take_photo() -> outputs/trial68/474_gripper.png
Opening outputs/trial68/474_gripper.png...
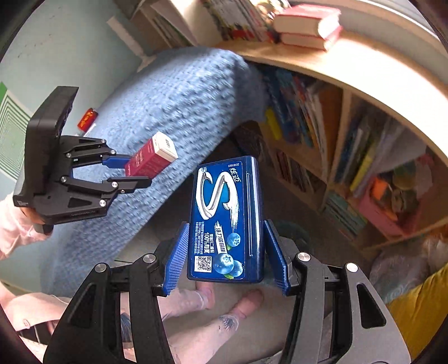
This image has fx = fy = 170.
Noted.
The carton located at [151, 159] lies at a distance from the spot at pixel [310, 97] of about 31.6 centimeters.
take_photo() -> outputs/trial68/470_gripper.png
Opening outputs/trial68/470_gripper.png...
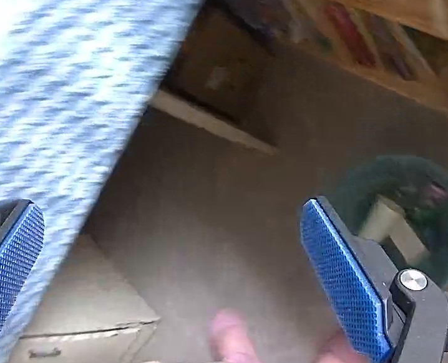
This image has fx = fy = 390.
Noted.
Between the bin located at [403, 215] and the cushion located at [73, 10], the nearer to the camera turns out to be the cushion.
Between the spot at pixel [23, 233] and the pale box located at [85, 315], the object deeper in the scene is the pale box located at [85, 315].
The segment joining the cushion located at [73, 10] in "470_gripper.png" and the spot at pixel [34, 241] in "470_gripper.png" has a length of 26.6 centimeters.
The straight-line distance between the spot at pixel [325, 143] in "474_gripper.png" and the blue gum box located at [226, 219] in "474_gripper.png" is 34.0 centimeters.
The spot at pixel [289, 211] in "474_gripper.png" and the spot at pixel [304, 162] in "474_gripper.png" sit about 38.4 centimeters from each other.
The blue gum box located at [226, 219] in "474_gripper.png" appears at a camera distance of 11.0 centimeters.
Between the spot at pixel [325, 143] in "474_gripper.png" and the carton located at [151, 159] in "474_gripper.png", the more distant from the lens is the spot at pixel [325, 143] in "474_gripper.png".
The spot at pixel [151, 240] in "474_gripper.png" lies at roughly 100.2 centimeters from the camera.
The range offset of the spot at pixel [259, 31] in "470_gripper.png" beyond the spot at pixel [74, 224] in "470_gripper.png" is 52.5 centimeters.
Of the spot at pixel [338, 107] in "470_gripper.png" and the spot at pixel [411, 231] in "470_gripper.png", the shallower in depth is the spot at pixel [411, 231] in "470_gripper.png".
